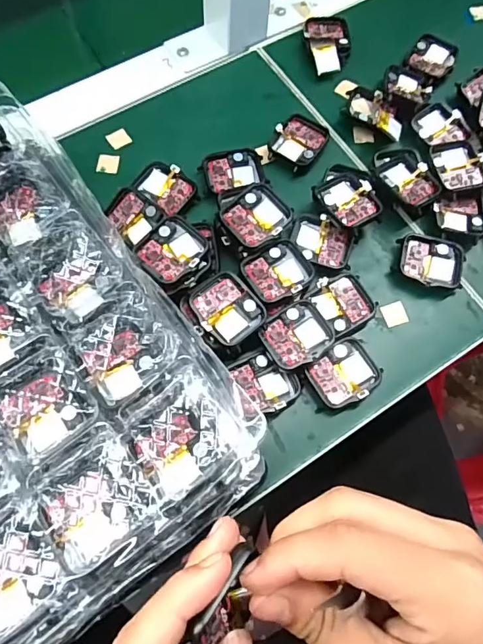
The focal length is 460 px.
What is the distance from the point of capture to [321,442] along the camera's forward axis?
289 mm

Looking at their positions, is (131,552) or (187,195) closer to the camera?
(131,552)

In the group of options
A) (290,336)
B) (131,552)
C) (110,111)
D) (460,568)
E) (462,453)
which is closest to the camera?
(460,568)

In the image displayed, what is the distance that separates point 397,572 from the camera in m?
0.16

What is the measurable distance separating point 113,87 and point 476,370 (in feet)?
3.52

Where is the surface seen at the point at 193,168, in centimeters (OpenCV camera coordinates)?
(-3.6, -11.5, 35.0)

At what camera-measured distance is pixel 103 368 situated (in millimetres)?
244

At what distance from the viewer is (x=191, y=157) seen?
1.173ft

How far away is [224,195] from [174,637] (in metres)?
0.26

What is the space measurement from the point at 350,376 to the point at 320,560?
0.14m

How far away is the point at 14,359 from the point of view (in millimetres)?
244

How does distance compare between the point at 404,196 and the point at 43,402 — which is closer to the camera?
the point at 43,402

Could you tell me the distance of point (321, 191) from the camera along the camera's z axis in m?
0.33

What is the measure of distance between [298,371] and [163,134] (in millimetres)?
217

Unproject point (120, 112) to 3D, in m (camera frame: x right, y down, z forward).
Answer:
(-0.096, -0.166, 0.367)

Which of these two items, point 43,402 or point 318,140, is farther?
point 318,140

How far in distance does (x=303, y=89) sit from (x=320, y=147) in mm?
69

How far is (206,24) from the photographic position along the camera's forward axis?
395 millimetres

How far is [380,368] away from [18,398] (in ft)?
0.70

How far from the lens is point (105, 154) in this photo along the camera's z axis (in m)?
0.35

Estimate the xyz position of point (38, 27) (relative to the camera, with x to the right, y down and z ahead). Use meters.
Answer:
(-0.186, -0.269, 0.425)

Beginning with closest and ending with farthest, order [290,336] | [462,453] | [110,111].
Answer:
[290,336], [110,111], [462,453]

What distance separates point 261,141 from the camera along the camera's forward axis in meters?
0.37
